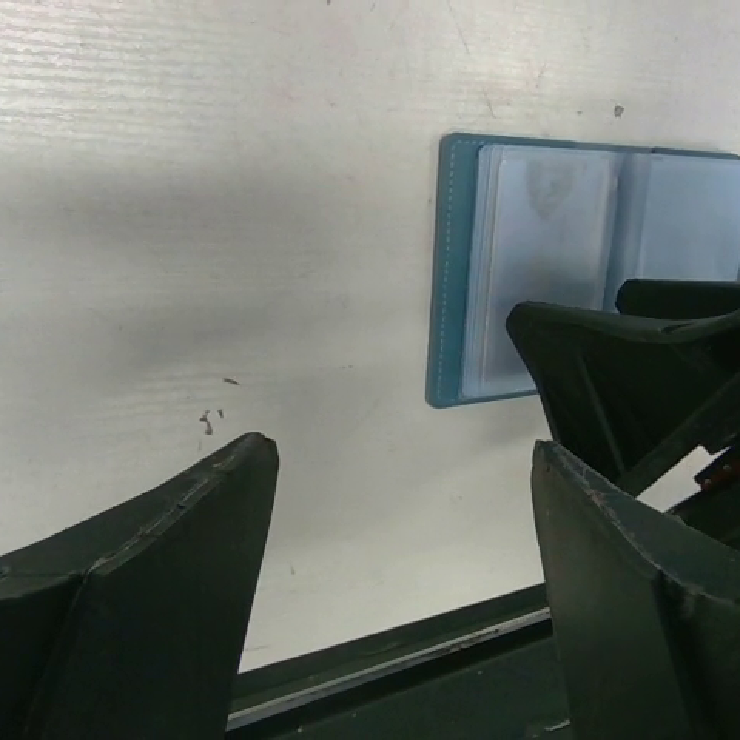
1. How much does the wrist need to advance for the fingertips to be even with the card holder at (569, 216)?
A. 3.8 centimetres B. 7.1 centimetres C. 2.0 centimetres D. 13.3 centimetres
D
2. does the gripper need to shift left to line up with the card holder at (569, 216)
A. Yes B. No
B
